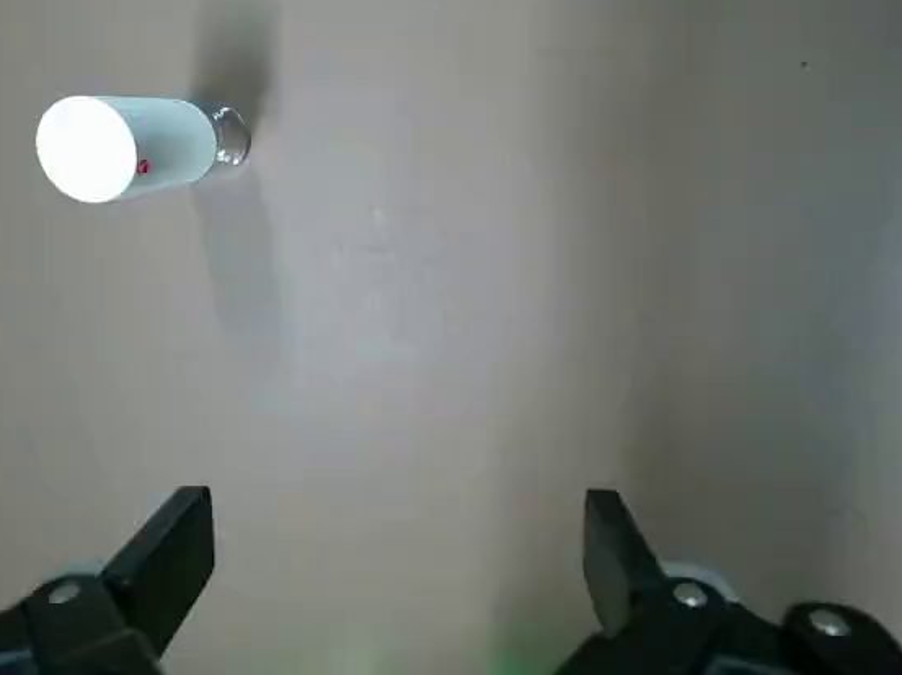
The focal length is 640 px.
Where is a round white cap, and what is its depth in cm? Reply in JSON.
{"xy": [84, 141], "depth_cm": 34.9}
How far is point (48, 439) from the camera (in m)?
0.607
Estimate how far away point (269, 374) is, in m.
0.574
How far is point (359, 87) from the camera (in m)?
0.501
